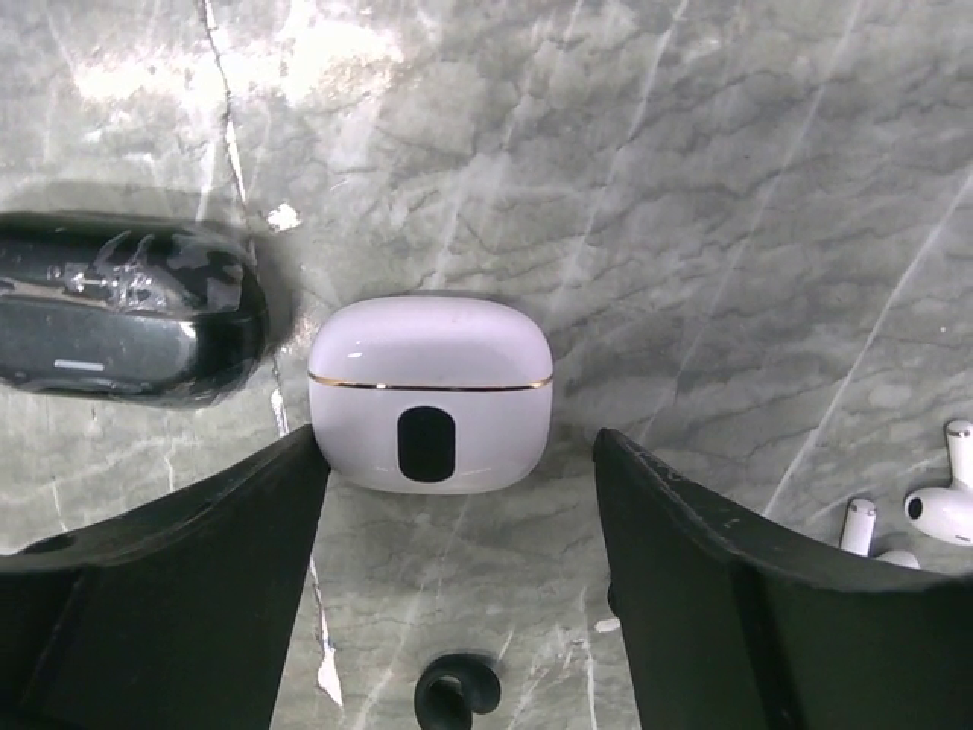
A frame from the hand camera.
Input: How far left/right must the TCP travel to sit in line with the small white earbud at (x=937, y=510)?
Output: Right 12.0 centimetres.
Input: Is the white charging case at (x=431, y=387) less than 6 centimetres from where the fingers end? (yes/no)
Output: Yes.
